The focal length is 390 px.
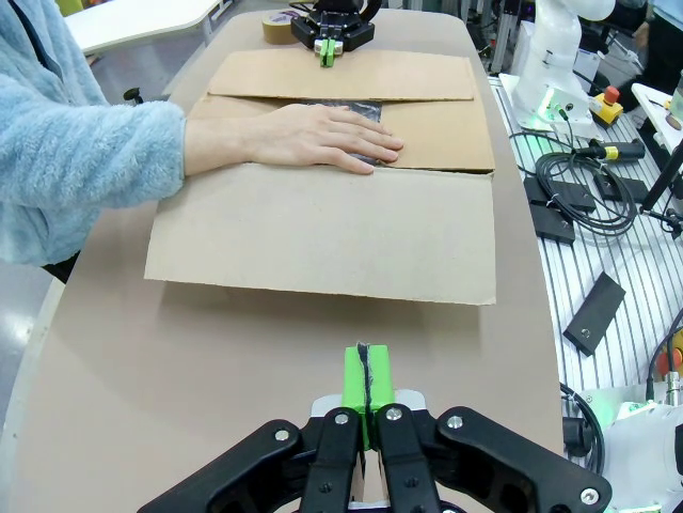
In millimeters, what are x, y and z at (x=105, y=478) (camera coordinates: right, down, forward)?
(-240, 223, 300)

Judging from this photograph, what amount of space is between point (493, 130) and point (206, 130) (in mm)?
433

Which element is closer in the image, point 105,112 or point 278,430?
point 278,430

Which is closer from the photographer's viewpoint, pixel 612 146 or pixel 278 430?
pixel 278 430

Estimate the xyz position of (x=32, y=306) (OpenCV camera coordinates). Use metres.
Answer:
(-1.456, 0.216, 1.419)

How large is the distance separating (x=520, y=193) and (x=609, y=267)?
0.281m

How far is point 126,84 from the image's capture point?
2.431m

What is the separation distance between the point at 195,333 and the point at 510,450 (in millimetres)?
363

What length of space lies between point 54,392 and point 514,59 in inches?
108.09

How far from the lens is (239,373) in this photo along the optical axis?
36.4 cm

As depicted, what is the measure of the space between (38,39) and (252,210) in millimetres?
406

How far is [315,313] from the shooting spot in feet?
1.307

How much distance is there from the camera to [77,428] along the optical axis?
327 millimetres

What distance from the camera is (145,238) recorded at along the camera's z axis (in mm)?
461

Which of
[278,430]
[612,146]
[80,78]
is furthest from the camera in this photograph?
[612,146]

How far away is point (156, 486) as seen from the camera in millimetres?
300

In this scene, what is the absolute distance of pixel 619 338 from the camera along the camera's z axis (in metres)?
0.505

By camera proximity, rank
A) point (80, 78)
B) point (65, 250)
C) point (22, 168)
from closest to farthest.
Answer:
point (22, 168)
point (80, 78)
point (65, 250)

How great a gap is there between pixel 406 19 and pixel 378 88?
51.3 centimetres

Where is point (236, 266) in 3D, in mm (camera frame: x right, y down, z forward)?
(-94, 5, 346)

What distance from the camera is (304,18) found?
19.39 inches

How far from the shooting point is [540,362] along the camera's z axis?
0.355m

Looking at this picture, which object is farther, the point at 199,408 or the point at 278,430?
the point at 199,408
